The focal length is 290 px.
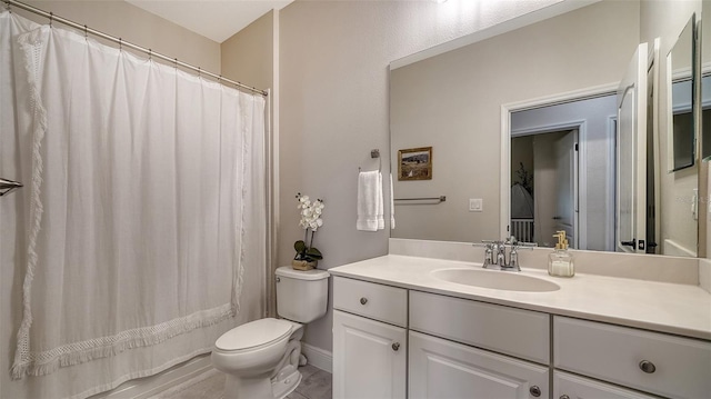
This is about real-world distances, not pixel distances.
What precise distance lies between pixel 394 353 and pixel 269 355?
750mm

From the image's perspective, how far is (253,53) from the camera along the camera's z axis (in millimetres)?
2455

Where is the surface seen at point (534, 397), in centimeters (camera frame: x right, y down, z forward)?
(53, 59, 85)

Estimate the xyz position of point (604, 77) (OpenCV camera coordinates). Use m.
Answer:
(1.01, -0.50, 1.16)

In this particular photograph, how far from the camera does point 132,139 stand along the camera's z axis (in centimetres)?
161

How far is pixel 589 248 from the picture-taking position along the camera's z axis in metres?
1.19

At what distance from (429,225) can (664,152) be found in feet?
3.16

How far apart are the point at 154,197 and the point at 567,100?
2.18m

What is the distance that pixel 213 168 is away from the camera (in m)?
1.95

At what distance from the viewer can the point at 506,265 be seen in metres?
1.30

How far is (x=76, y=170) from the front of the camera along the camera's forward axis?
55.5 inches

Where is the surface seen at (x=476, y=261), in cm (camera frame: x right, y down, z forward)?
(60, 31, 143)

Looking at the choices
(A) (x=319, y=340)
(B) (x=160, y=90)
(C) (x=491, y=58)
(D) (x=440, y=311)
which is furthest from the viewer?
(A) (x=319, y=340)

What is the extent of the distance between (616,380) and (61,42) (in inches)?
98.7

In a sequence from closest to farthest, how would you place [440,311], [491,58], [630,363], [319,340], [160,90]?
[630,363] → [440,311] → [491,58] → [160,90] → [319,340]

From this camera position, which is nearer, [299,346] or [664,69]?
[664,69]

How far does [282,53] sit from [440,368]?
2.36m

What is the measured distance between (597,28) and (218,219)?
88.8 inches

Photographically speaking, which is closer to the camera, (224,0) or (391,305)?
(391,305)

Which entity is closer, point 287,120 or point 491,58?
point 491,58

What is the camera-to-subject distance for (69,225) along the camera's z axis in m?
1.39

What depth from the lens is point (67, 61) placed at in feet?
4.55

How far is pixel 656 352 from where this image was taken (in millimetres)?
702
